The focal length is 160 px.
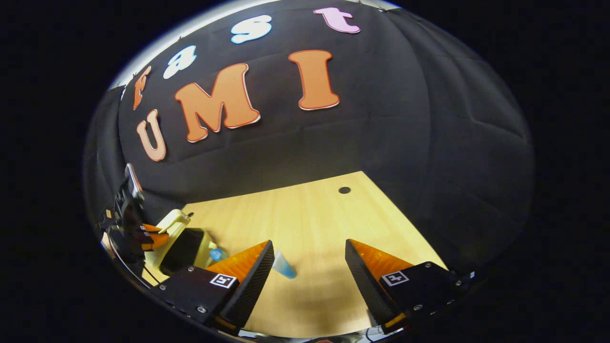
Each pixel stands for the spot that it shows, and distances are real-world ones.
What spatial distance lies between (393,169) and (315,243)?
53.9cm

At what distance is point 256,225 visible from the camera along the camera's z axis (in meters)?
0.526

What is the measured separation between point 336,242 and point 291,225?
17.2 cm

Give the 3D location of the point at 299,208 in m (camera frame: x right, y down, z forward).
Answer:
(-0.022, 0.141, 0.566)

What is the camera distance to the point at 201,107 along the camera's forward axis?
462 mm

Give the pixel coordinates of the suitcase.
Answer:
(174,226)

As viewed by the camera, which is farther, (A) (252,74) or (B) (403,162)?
(B) (403,162)

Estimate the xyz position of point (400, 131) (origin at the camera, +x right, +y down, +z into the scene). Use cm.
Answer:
(42.3, -22.6, 56.6)

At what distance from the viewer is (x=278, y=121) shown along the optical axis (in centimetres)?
54.9

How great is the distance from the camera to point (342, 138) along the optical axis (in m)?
0.613

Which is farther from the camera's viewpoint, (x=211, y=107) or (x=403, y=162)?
(x=403, y=162)

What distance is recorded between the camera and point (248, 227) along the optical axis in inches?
20.36

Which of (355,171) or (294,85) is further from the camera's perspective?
(355,171)

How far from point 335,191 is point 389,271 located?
1.768 ft

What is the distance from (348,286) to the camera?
0.824 ft

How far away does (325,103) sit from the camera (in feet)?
1.716

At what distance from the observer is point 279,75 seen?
1.461 ft

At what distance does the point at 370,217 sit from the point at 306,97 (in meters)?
0.525
